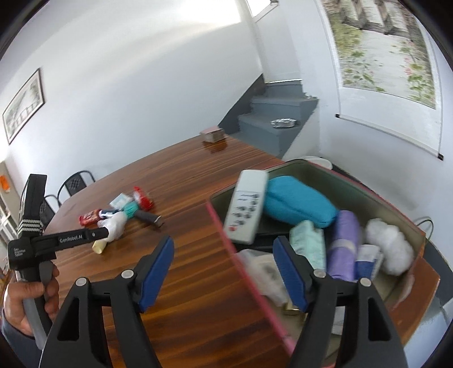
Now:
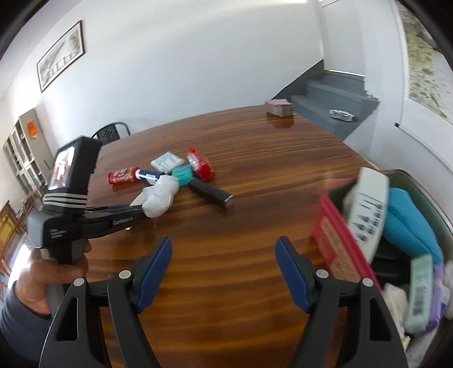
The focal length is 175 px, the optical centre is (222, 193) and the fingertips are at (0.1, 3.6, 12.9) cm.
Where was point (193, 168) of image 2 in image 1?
[137, 202]
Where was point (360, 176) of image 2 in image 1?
[239, 178]
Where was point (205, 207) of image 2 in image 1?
[145, 228]
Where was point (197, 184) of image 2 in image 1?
[139, 214]
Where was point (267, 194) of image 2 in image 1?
[188, 210]
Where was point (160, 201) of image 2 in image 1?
[114, 229]
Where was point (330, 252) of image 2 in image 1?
[222, 238]
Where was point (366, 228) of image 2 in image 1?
[243, 215]
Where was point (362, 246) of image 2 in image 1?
[240, 228]
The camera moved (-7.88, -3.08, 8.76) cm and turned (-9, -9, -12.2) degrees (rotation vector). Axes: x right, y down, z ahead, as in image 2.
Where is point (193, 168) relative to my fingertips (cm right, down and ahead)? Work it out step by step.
Match in image 1: (137, 202)
Lens distortion: too large to triangulate
Estimated depth ≈ 30.7 cm
Right of the camera ≈ -5.2 cm
Down from the camera ≈ -4.6 cm
Offset = (right, down, depth) - fingertips = (-5.2, -4.6, 30.7) - (0.1, 3.6, 12.9) = (-5.3, -8.2, 17.8) cm
Between the fingers? no
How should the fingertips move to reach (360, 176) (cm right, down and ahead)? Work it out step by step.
Match in image 1: (239, 178)
Lens distortion: too large to triangulate
Estimated depth ≈ 14.5 cm
Right of the camera ≈ 14.9 cm
Down from the camera ≈ -1.8 cm
Offset = (right, down, depth) - fingertips = (14.9, -1.8, 14.5) - (0.1, 3.6, 12.9) = (14.8, -5.4, 1.6) cm
Between the fingers? no
